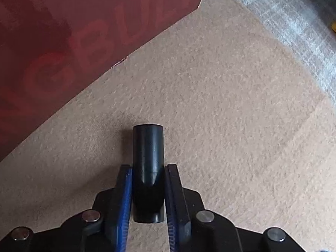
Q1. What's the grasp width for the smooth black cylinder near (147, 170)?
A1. 1.5 cm

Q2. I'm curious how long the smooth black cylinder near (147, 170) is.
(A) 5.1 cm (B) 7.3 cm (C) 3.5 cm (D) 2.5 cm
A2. (A)

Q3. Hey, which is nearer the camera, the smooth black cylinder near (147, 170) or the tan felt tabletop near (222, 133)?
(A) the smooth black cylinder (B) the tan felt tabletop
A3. (A)

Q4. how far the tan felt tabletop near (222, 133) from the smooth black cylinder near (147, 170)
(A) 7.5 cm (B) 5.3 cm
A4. (B)

